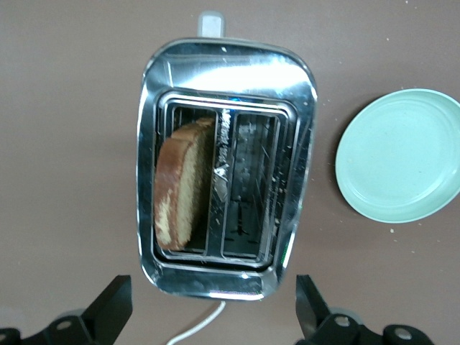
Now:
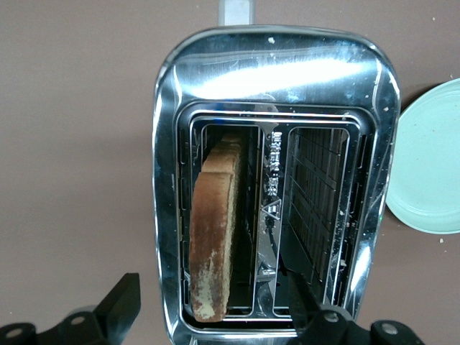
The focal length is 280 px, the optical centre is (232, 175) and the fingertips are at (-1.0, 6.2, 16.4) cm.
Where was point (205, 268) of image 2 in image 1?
[163, 201]
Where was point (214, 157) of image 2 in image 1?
[182, 130]
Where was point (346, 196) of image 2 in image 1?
[277, 167]
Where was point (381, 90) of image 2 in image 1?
[301, 90]
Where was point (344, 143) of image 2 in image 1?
[277, 127]
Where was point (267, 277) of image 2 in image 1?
[217, 225]
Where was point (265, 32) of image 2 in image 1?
[219, 43]
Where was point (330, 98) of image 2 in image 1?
[264, 92]
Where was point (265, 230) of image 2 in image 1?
[216, 187]
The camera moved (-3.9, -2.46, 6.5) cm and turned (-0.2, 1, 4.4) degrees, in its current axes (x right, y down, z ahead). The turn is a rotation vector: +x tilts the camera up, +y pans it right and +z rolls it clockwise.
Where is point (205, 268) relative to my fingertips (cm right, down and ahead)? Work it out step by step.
Same point in image 1: (163, 201)
Lens distortion: small
Corrected for the turn = (163, 201) rotated by (0.2, -1, -4.4) degrees = (160, 206)
Shift in y = 206 − 268 = -62 px
Pixels from centre = 206 − 175 = 31 px
Depth = (focal length × move down − pixels from centre × move ahead) ÷ shift = (280 × (-2.46) − 31 × 6.5) ÷ (-62) = (-688.8 − 201.5) ÷ (-62) = -890.3 ÷ (-62) = 14.4 cm
Right of the camera = (x − centre x) × depth ÷ focal length = (205 − 232) × 14.4 ÷ 280 = -1.4 cm
Down from the camera = (y − centre y) × depth ÷ focal length = (268 − 175) × 14.4 ÷ 280 = 4.8 cm
Offset = (right, down, depth) − fingertips = (-1.4, 4.8, 14.4) − (-1.0, 6.2, 16.4) = (-0.4, -1.4, -2.0) cm
Between the fingers? maybe
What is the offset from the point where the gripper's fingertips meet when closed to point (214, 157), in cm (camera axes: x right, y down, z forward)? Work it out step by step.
Same point in image 1: (182, 130)
Lens distortion: small
Corrected for the turn = (182, 130) rotated by (0.2, -1, -4.4) degrees = (174, 133)
Shift in x = 174 − 214 = -40 px
Pixels from centre = 174 − 232 = -58 px
Depth = (focal length × move right − pixels from centre × move ahead) ÷ shift = (280 × (-3.9) − (-58) × 6.5) ÷ (-40) = (-1092 − (-377)) ÷ (-40) = -715 ÷ (-40) = 17.9 cm
Right of the camera = (x − centre x) × depth ÷ focal length = (214 − 232) × 17.9 ÷ 280 = -1.2 cm
Down from the camera = (y − centre y) × depth ÷ focal length = (157 − 175) × 17.9 ÷ 280 = -1.2 cm
Offset = (right, down, depth) − fingertips = (-1.2, -1.2, 17.9) − (-1.0, 6.2, 16.4) = (-0.2, -7.4, 1.5) cm
Between the fingers? no
